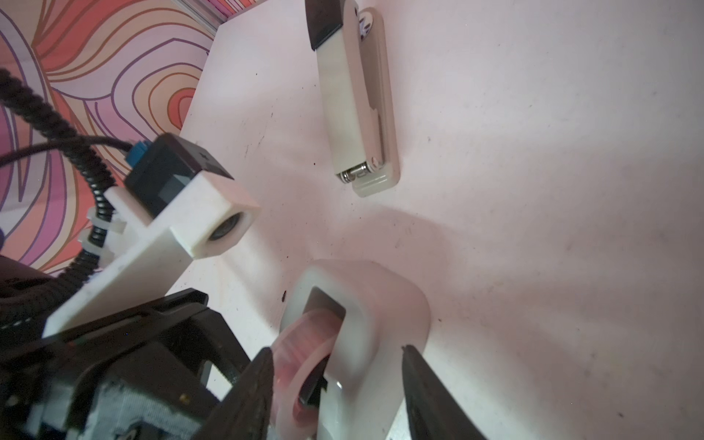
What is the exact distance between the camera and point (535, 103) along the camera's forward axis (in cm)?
12.0

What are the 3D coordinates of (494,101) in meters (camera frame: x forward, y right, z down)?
(0.132, 0.082, -0.060)

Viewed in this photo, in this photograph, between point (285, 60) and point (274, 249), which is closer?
point (274, 249)

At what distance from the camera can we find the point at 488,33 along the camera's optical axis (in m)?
0.143

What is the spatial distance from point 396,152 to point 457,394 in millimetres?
128

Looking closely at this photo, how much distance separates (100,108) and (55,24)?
4.75 inches

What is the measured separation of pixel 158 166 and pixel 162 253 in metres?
0.038

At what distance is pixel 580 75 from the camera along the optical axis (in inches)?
4.39

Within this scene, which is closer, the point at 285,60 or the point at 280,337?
the point at 280,337

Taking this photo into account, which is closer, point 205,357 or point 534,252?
point 534,252

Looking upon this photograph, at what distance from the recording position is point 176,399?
0.328 ft

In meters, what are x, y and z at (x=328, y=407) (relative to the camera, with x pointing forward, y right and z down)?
(0.106, -0.006, 0.075)

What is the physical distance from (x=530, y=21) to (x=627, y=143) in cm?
7.9

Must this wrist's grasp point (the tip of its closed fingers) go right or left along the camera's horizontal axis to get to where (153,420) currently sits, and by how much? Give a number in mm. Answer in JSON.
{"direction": "left", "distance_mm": 75}

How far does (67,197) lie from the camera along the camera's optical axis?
46.1 cm

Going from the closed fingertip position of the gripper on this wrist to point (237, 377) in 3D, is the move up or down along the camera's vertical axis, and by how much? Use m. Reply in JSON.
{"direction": "down", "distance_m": 0.029}

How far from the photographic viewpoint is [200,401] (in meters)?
0.105

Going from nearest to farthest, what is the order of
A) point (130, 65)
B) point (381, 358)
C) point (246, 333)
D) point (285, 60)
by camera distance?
1. point (381, 358)
2. point (246, 333)
3. point (285, 60)
4. point (130, 65)

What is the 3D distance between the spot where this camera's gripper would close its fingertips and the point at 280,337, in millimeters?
35

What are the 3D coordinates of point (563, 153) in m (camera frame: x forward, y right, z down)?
(0.109, 0.098, -0.028)

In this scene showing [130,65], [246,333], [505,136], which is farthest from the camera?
[130,65]

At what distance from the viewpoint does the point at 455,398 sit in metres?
0.114

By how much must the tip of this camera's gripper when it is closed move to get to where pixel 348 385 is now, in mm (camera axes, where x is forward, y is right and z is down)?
(6, 2, 13)

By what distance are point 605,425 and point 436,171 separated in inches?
4.55

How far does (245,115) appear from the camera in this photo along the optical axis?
32.6 cm

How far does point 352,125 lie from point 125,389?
0.155m

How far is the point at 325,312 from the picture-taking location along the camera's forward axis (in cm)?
11.7
